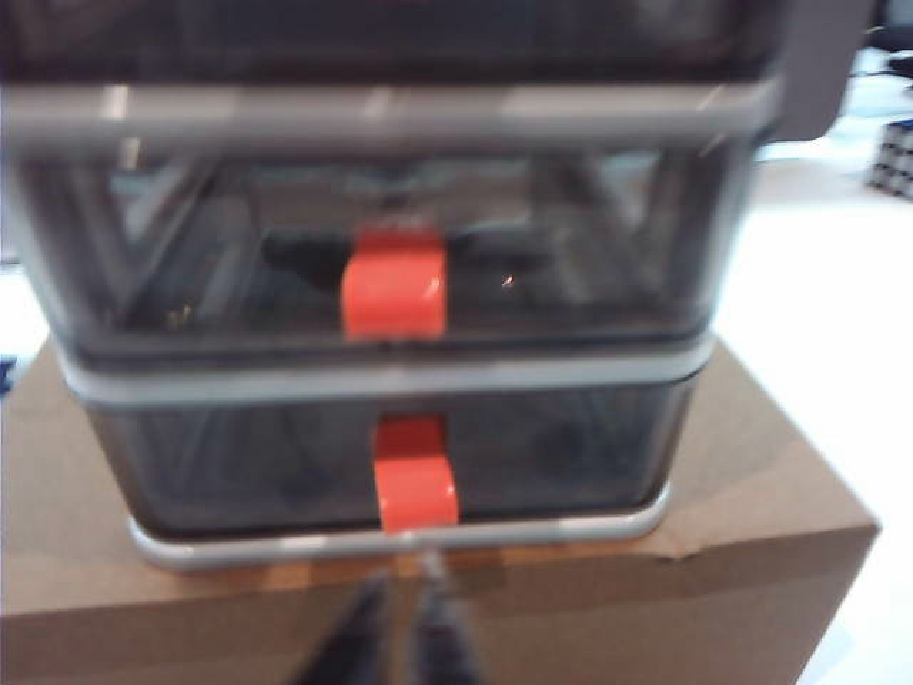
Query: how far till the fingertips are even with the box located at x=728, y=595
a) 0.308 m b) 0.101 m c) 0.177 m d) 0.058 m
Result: d)
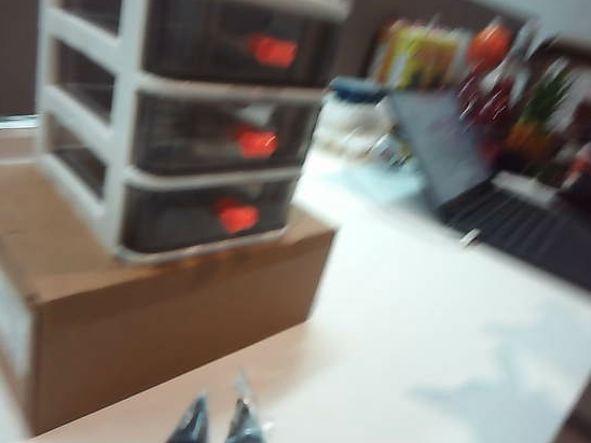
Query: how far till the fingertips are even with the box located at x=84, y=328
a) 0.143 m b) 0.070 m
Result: a)
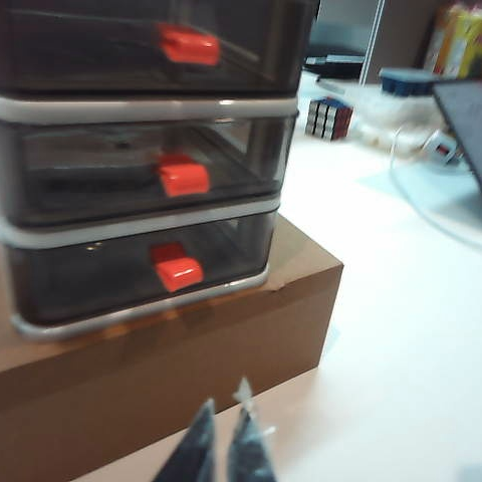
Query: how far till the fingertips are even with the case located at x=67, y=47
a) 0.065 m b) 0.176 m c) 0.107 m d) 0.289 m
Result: c)
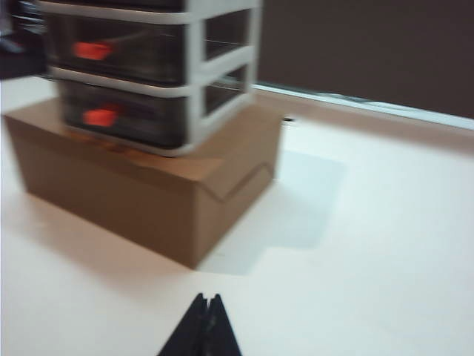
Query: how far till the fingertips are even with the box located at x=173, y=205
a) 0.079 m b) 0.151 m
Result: b)
